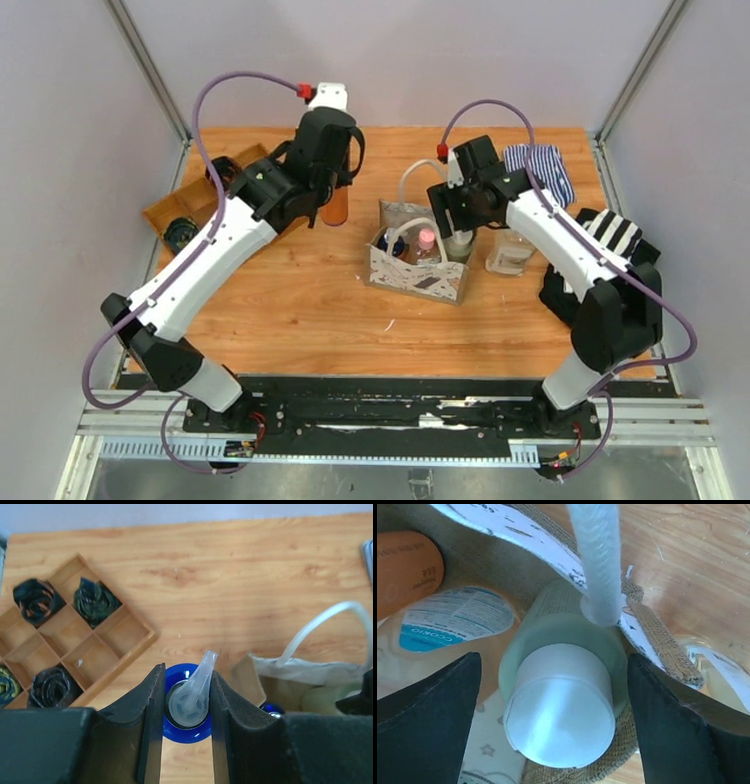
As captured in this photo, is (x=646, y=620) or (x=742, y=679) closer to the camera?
(x=646, y=620)

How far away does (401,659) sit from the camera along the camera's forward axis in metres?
0.15

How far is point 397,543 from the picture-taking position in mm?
217

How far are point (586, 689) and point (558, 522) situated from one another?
0.17 meters

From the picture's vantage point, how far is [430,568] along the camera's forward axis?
246 mm

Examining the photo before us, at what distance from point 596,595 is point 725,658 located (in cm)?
21.0

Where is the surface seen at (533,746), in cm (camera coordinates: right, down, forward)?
(-1.3, 4.3, 14.6)

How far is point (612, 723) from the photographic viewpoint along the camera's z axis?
0.14 metres

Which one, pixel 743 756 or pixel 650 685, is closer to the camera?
pixel 743 756

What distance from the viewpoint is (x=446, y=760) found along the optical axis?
0.11m

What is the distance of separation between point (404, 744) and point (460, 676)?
4.3cm

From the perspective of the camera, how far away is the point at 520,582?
279 mm

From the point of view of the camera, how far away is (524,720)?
0.14 metres

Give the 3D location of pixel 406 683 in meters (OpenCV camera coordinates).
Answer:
(-0.066, 0.017, 0.144)

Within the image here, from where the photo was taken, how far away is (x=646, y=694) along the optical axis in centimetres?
11.4

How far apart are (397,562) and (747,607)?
26.7 cm

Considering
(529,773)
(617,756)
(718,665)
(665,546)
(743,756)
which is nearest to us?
(743,756)

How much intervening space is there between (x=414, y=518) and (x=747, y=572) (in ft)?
0.90

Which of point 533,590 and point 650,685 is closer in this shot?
point 650,685

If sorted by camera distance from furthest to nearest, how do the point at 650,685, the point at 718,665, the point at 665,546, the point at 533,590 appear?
the point at 533,590 → the point at 665,546 → the point at 718,665 → the point at 650,685

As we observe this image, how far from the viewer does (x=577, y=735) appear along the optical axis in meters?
0.14

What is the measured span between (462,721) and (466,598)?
131 mm

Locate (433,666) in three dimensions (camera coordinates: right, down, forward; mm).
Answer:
(-61, 10, 158)
